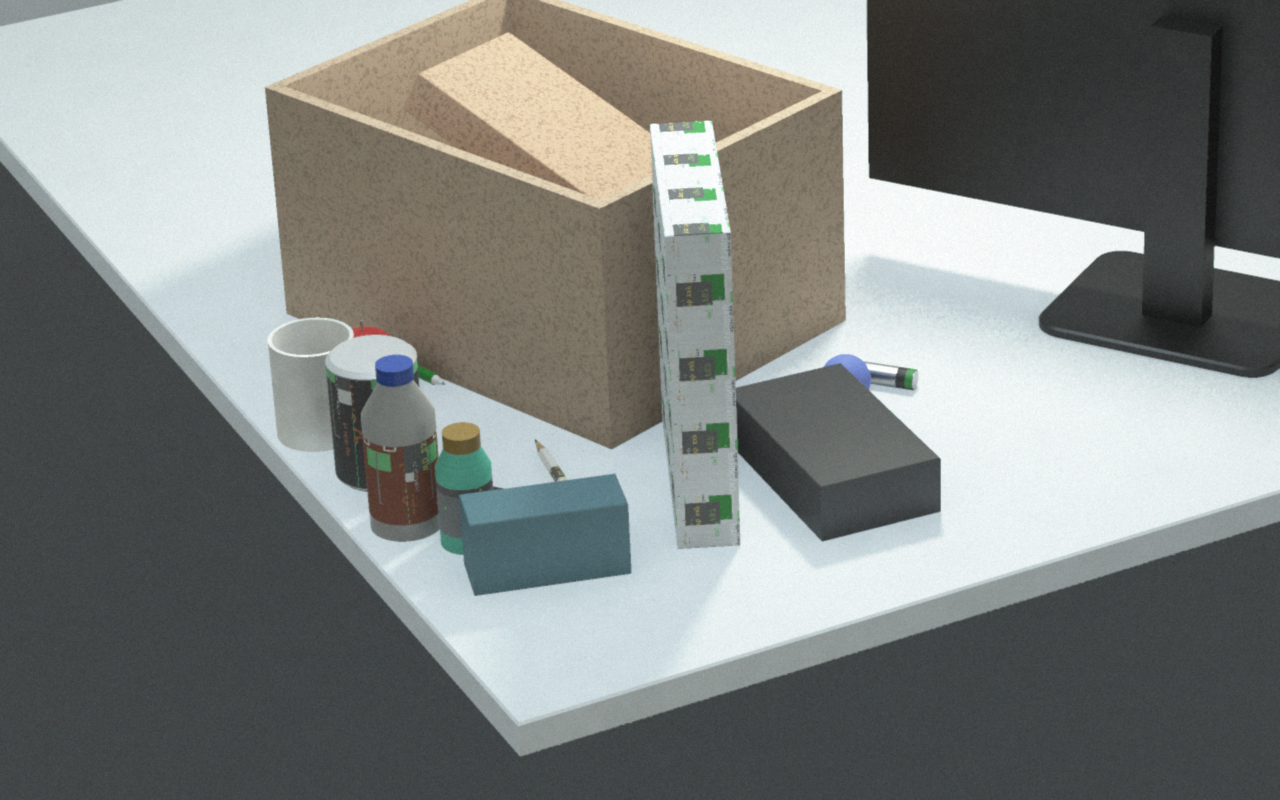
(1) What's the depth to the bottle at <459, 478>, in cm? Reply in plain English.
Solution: Somewhere near 284 centimetres.
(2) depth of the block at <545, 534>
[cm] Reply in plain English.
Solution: Estimated at 280 centimetres.
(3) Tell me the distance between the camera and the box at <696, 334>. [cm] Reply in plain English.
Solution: Around 278 centimetres.
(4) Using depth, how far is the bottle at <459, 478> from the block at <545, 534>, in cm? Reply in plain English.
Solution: Straight line: 9 centimetres.
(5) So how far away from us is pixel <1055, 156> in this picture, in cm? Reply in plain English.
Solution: Close to 317 centimetres.
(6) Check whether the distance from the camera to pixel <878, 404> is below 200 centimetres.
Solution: No
